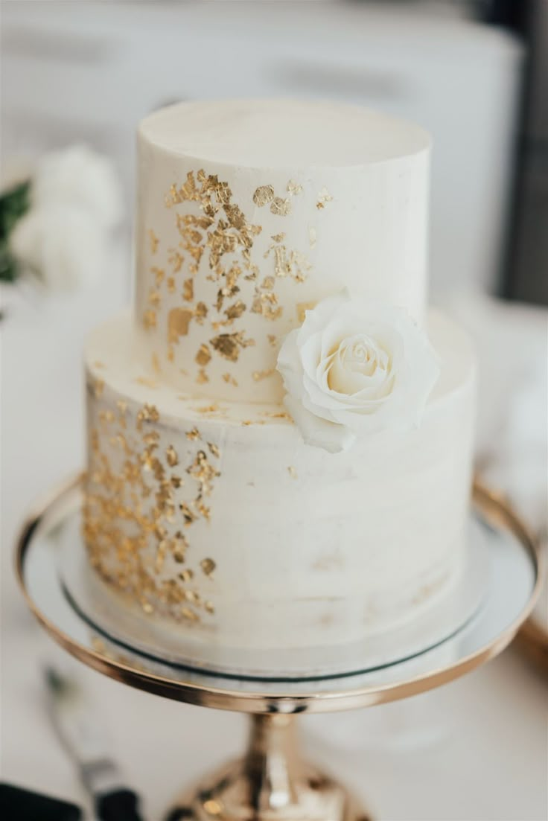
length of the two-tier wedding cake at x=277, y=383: 279 mm
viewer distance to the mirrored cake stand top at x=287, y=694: 750 mm
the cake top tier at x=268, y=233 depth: 753 mm
